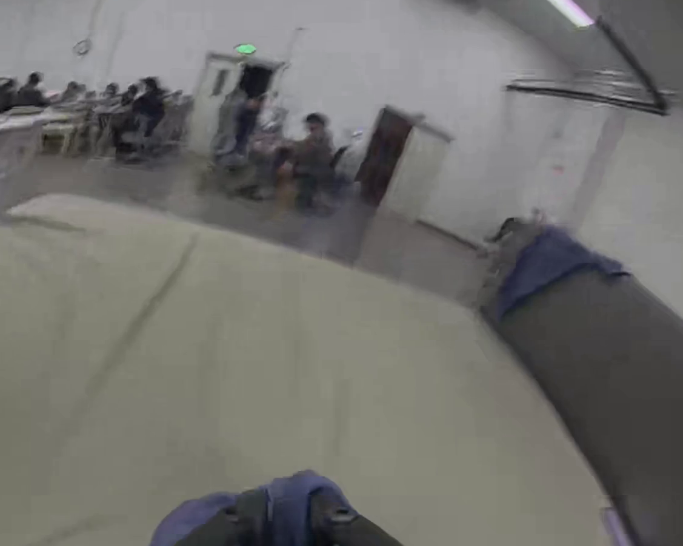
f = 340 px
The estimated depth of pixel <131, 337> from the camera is 55.9 cm.
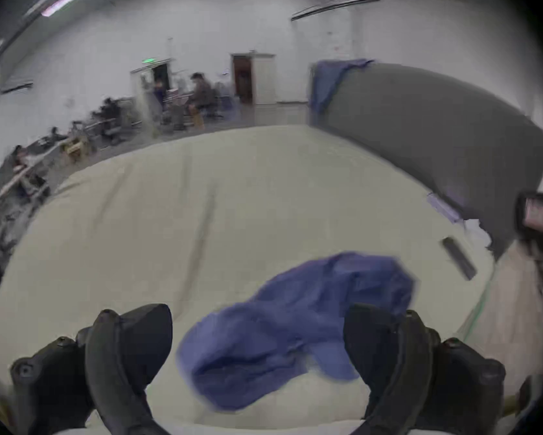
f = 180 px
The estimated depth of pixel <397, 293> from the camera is 18.5 cm.
